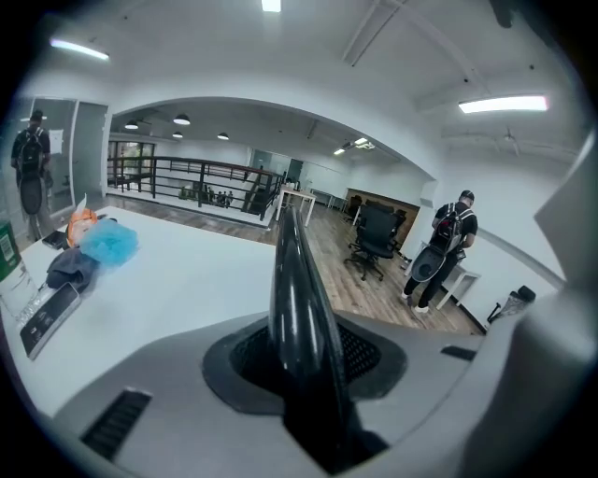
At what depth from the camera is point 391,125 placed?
205.6cm

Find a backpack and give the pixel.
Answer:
[448, 247]

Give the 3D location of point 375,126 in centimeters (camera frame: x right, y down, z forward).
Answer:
(142.1, -218.9, 208.4)

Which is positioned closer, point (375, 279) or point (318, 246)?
point (375, 279)

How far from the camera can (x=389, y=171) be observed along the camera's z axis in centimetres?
446.4

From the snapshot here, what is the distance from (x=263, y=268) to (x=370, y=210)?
2387 millimetres

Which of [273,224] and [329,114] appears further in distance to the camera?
[273,224]

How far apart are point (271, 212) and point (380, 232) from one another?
8.224 feet

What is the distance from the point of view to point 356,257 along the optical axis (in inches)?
98.17

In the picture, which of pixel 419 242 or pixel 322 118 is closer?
pixel 322 118

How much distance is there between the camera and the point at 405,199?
11.913ft

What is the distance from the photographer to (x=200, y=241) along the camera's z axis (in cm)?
42.8

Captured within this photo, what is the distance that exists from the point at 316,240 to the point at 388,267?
1597 mm

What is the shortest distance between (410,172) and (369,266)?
3537mm

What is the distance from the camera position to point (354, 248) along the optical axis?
3.010m

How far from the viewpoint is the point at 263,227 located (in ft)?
8.799

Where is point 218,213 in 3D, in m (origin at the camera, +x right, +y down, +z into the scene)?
(-1.683, -0.554, 2.615)

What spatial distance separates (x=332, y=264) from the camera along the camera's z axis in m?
2.133
